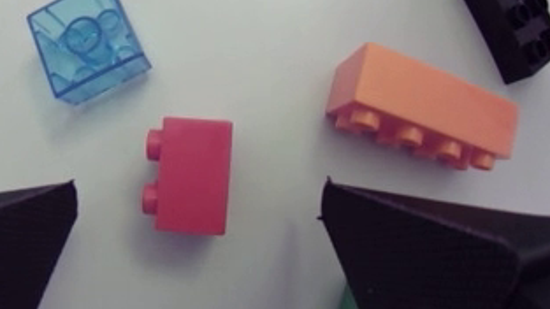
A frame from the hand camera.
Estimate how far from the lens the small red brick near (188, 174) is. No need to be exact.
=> Roughly 4 in from the viewpoint.
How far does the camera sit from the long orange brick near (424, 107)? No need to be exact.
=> Depth: 5 in.
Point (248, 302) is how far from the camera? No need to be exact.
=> Close to 5 in.
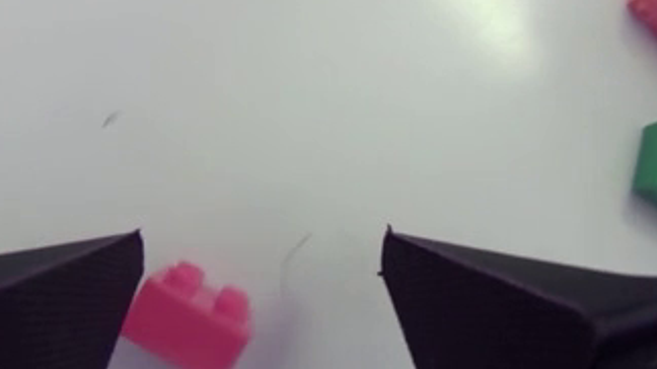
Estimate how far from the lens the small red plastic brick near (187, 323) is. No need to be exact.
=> Roughly 4 in from the viewpoint.
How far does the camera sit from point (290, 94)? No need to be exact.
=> Depth: 6 in.
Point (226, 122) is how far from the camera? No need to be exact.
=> Close to 6 in.
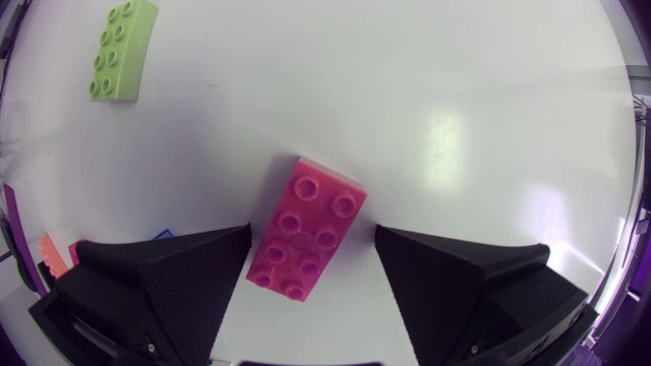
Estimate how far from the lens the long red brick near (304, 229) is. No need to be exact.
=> Roughly 4 in from the viewpoint.
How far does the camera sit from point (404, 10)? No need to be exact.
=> Depth: 4 in.
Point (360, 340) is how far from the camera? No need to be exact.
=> Close to 5 in.
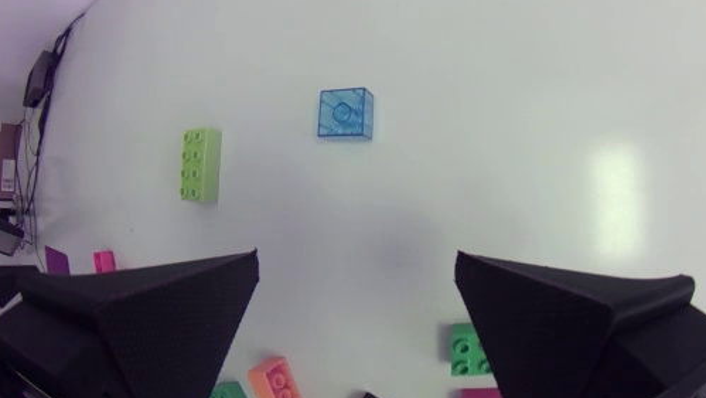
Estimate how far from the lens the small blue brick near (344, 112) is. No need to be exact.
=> Roughly 8 in from the viewpoint.
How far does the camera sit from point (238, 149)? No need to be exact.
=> Depth: 10 in.
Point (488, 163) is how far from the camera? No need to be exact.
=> Close to 7 in.
